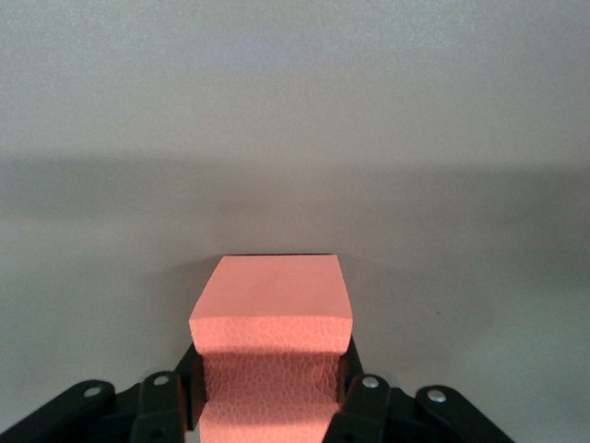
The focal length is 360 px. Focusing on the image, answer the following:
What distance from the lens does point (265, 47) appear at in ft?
0.50

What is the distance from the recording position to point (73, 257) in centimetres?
18.5

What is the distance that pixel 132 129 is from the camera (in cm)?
16.3

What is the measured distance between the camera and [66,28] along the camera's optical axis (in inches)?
5.82

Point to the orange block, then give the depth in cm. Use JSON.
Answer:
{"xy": [273, 315], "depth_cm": 13.1}

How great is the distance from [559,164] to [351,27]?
12.0cm

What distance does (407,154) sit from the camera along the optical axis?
17.0 cm

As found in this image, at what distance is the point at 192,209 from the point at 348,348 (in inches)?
3.89

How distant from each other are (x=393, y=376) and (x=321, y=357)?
0.10m

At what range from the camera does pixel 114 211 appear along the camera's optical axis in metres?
0.18

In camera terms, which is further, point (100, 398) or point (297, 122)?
point (297, 122)

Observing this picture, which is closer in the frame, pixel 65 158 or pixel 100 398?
pixel 100 398

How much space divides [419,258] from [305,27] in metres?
0.12

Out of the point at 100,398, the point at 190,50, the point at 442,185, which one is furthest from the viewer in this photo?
the point at 442,185

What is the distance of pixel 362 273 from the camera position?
0.19 m

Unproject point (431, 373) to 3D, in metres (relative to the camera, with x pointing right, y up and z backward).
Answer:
(0.082, -0.091, -0.218)

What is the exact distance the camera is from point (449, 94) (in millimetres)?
160

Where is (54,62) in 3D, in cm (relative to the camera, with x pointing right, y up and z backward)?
(-10.5, 7.0, -15.2)
